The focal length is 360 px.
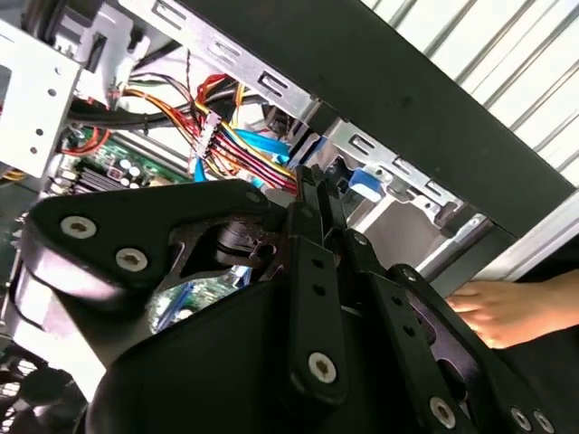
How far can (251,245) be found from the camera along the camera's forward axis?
0.368 ft

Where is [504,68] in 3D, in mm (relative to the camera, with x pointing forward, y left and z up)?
(312, -190, 130)

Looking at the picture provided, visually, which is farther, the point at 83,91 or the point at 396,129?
the point at 83,91

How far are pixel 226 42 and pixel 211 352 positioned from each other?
111mm

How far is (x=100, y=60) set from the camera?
0.232 meters

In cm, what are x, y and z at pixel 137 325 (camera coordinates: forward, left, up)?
(7.1, 3.0, -2.2)

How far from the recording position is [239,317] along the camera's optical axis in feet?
0.247

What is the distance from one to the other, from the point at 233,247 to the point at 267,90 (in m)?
0.069

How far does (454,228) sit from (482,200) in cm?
2.1

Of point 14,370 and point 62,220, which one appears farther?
point 14,370

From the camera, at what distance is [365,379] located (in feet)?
0.247

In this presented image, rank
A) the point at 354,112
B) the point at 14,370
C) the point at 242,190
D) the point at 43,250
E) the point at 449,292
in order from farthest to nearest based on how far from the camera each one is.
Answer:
the point at 14,370 > the point at 449,292 > the point at 354,112 > the point at 242,190 > the point at 43,250

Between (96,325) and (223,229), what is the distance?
4.6cm

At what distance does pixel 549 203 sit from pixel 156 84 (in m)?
0.274

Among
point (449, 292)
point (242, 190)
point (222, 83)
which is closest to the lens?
point (242, 190)

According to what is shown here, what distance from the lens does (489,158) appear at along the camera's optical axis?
0.161m

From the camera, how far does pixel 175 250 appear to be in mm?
91

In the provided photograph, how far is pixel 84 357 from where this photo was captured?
6.6cm

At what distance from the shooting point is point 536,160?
0.163m

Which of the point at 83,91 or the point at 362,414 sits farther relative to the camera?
the point at 83,91

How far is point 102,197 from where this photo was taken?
8.0 centimetres

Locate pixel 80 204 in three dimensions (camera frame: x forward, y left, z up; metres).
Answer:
(0.075, 0.044, 0.002)

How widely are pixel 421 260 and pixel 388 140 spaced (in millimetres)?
85
